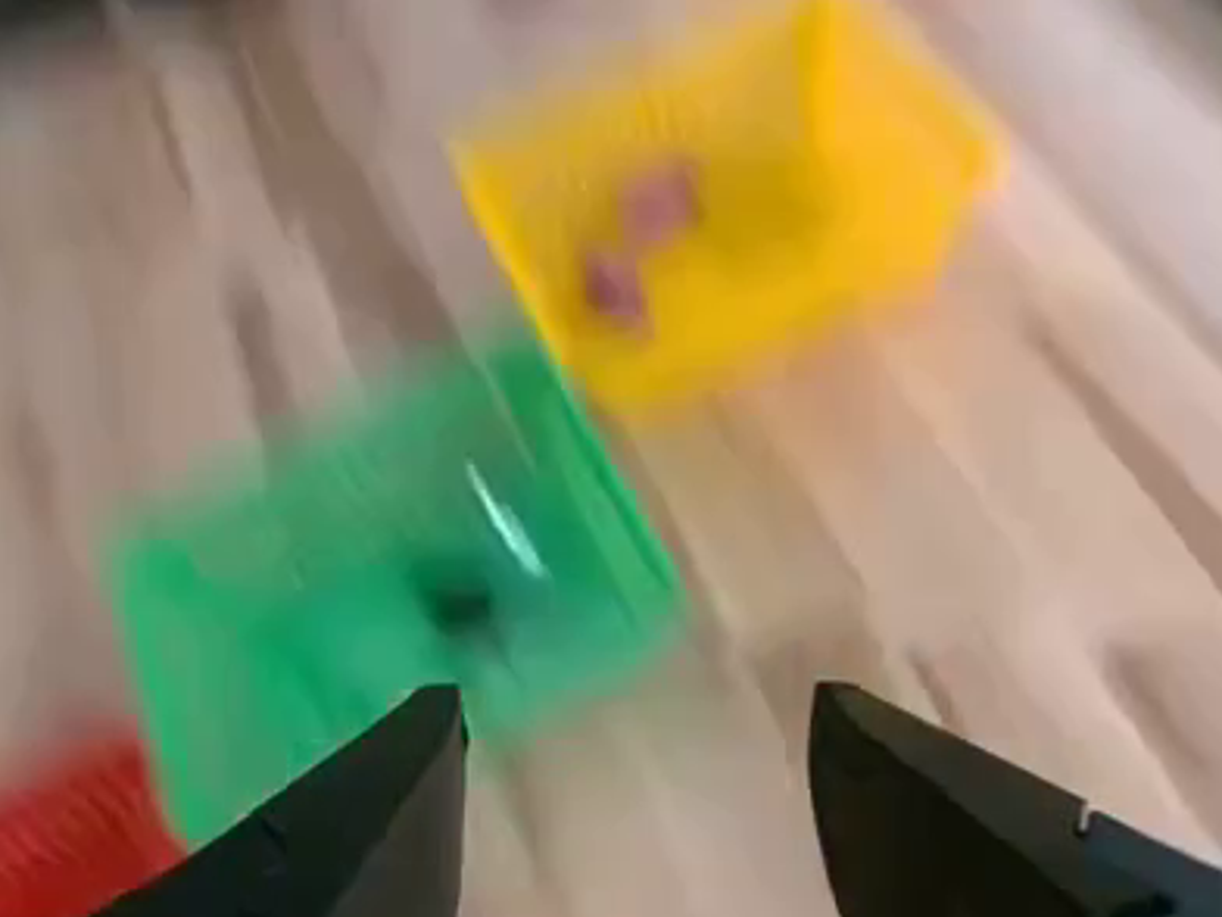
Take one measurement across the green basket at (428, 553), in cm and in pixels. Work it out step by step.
Physical span ≈ 16.6 cm
Edges: (148, 723), (614, 471)
Span in pixels = √((614 - 148)² + (723 - 471)²) = 530 px
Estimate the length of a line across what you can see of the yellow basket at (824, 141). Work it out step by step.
Physical span ≈ 11.1 cm
Edges: (675, 51), (806, 331)
Span in pixels = √((806 - 675)² + (331 - 51)²) = 309 px
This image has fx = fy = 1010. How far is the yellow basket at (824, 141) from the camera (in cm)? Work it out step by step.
Depth = focal length × physical span / span in pixels = 1010 × 11.1 / 309 = 36.3 cm
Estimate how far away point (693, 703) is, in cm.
31.6
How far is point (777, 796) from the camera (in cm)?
29.7
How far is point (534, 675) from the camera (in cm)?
32.8
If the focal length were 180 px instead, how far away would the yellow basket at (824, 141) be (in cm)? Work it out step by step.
Depth = focal length × physical span / span in pixels = 180 × 11.1 / 309 = 6.5 cm
